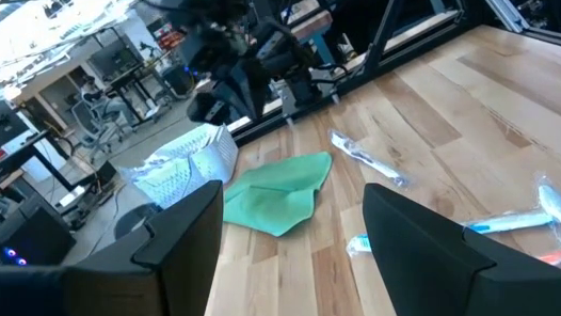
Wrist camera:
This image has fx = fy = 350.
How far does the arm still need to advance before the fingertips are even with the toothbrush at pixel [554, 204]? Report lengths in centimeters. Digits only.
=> 14.6
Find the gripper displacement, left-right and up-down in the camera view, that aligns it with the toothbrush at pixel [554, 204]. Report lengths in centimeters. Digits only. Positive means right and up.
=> +22.0, -8.5
